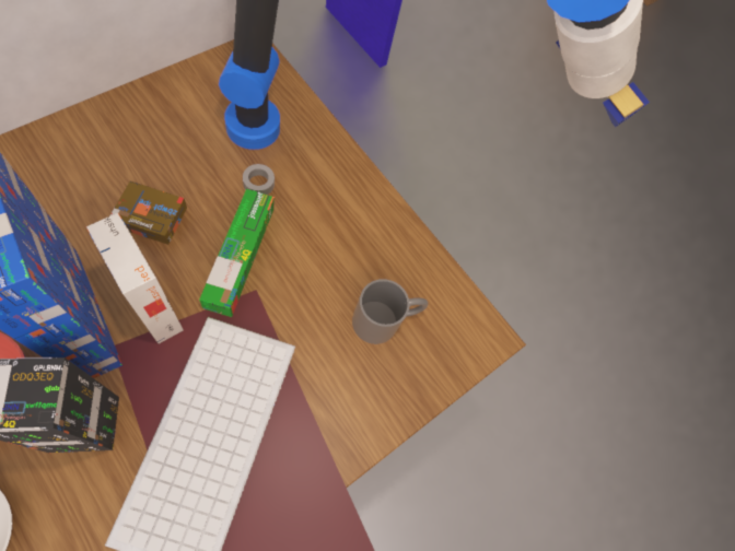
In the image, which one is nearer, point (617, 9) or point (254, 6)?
point (617, 9)

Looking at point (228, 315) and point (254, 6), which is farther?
point (228, 315)

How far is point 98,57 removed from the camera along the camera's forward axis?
32.96 inches

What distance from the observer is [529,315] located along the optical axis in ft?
6.145

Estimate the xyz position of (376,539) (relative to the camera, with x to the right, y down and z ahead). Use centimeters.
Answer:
(2.5, 74.4, 151.7)

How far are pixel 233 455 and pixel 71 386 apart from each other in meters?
0.227

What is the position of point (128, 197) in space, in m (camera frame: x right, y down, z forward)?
(-0.355, -0.116, 0.793)

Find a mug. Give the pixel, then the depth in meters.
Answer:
[383, 309], 0.811 meters

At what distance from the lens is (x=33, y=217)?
57.9 cm

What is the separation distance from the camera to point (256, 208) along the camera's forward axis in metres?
0.809

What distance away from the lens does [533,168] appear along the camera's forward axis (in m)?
2.134

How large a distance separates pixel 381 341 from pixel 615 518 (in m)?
1.295

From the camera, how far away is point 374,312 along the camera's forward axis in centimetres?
80.7

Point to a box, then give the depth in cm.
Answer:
[237, 254], 77.4 cm

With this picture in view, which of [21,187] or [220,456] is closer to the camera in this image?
[21,187]

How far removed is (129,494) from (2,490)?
153mm

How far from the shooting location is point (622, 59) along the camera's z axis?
1.726 ft

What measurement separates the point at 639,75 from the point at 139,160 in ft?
7.694

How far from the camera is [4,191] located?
1.646ft
